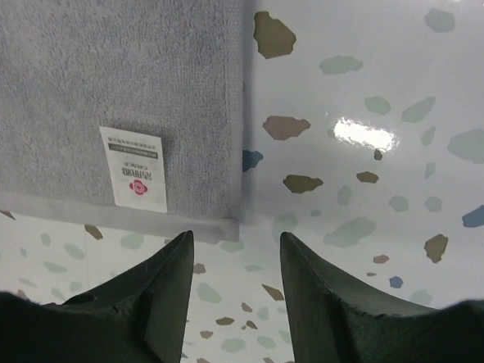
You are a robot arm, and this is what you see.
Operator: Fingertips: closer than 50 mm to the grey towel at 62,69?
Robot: no
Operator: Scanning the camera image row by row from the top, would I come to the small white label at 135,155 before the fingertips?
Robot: yes
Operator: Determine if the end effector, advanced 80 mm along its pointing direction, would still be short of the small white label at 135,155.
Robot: no
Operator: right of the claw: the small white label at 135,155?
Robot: no
